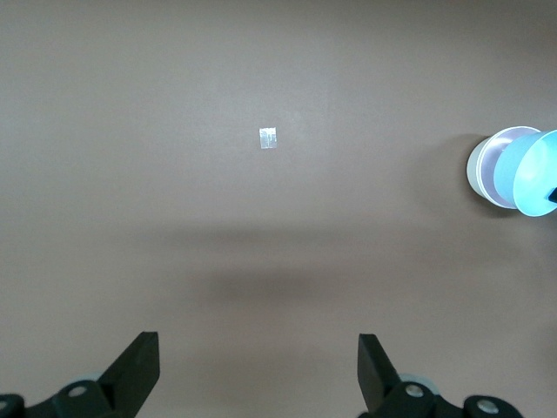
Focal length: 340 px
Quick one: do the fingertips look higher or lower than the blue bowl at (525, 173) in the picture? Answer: lower
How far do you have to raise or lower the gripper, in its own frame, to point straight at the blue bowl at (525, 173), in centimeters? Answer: 8.9 cm up
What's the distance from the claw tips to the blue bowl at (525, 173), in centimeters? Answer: 43.2 cm
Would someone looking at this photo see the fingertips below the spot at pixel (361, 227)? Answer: yes
